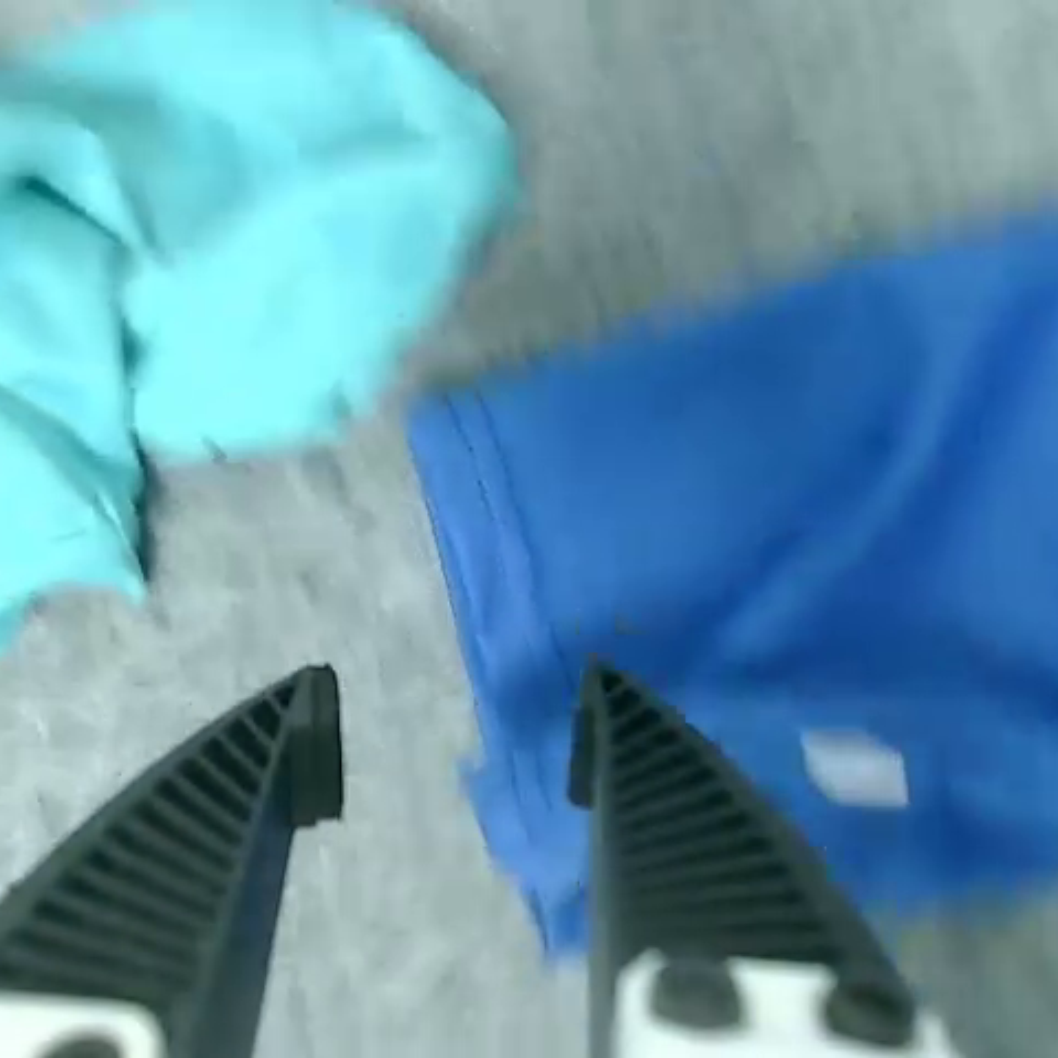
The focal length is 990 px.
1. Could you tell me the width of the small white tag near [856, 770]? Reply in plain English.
Just about 2.1 cm.
